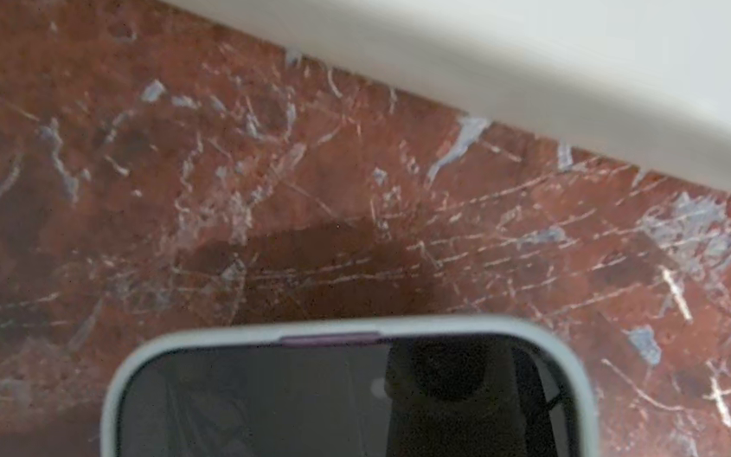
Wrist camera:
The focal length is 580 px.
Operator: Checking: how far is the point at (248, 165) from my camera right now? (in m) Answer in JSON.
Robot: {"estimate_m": 0.113}
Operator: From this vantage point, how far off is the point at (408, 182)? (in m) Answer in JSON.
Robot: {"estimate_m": 0.116}
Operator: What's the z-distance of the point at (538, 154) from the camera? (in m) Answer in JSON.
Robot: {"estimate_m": 0.119}
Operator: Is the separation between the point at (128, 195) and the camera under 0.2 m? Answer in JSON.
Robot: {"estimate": true}
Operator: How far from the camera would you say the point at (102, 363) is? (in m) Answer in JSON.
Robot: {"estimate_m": 0.106}
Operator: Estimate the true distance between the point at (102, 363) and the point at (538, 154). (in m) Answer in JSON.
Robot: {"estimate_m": 0.092}
